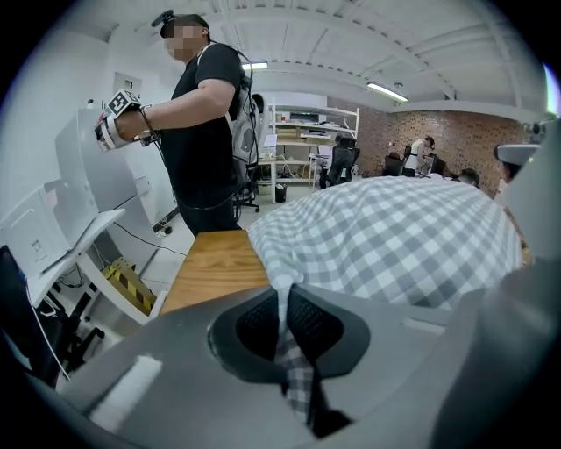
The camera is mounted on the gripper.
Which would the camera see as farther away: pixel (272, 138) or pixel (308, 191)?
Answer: pixel (308, 191)
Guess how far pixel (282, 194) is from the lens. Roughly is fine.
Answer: 242 centimetres
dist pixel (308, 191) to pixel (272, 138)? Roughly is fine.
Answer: 146 centimetres
